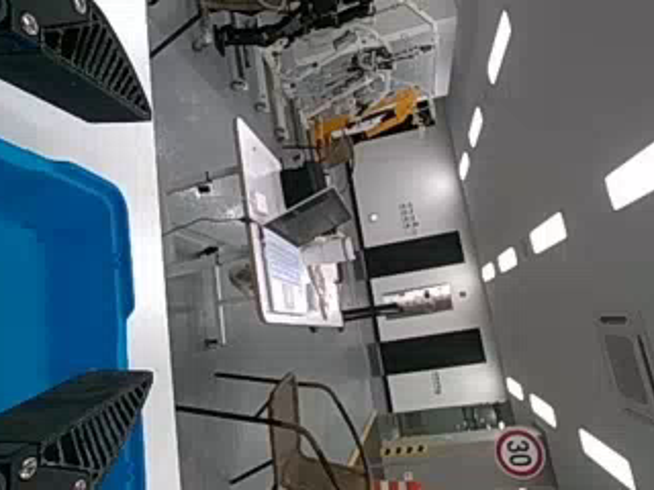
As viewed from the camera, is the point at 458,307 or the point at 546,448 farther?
the point at 458,307

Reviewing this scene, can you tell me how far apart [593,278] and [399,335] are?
533.4 cm

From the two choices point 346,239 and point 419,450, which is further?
point 419,450

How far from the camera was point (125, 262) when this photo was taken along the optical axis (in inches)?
16.00

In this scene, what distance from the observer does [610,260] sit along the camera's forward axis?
149.36 inches

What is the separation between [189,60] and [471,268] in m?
7.242

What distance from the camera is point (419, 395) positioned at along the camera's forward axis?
30.048 ft

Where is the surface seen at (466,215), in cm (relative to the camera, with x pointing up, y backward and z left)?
(57.8, -869.9, -270.8)

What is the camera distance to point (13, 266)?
368 mm

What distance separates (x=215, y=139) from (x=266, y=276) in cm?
202.9

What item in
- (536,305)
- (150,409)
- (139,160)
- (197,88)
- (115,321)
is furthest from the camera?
(536,305)

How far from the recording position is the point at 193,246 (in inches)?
94.24

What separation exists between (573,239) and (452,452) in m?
4.440

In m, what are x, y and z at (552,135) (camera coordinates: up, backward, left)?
(1.092, -4.467, -2.247)

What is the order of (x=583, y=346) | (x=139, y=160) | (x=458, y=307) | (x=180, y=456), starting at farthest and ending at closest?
(x=458, y=307) > (x=583, y=346) > (x=180, y=456) > (x=139, y=160)

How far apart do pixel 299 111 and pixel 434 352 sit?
5.777m

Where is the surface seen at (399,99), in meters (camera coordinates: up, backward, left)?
(2.029, -6.166, -0.999)

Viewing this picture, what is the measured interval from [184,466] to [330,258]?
1.130 m

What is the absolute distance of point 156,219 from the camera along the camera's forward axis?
61.3 cm

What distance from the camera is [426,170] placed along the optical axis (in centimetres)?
874.2

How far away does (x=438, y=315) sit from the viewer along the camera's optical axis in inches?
356.85

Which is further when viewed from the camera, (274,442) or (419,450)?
(419,450)

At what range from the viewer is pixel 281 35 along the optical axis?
3274 mm
